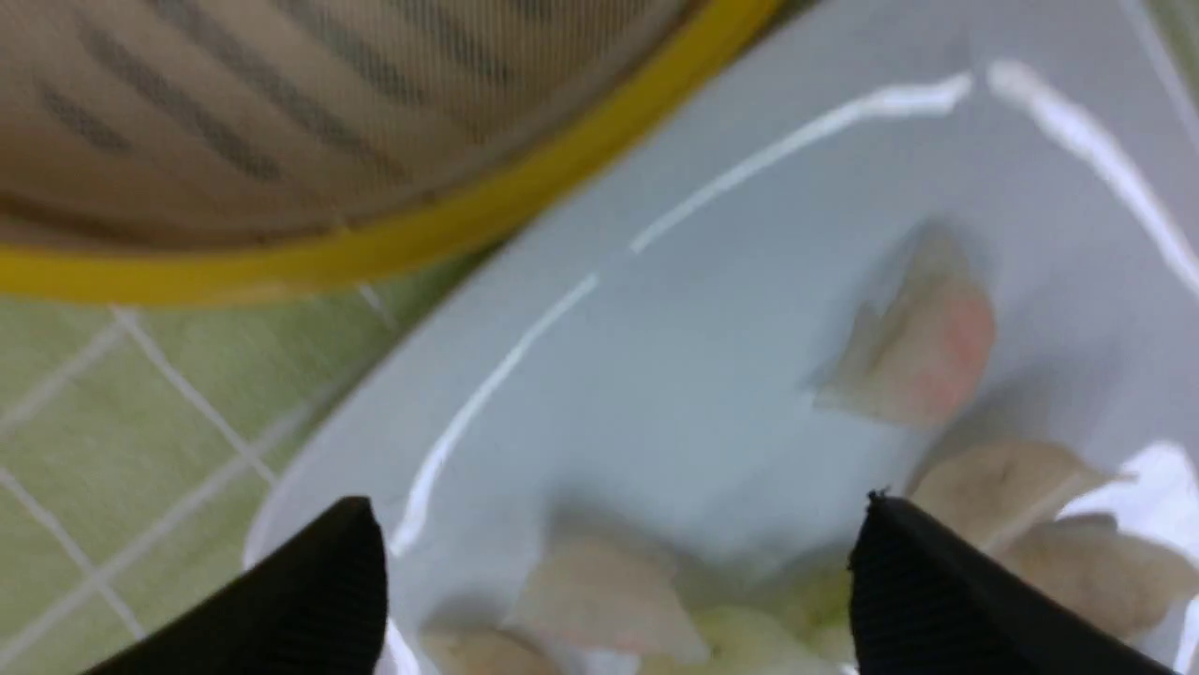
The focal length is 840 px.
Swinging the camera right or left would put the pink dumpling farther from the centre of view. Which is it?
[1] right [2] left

2

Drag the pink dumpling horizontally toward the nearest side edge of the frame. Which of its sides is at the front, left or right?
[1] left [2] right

2

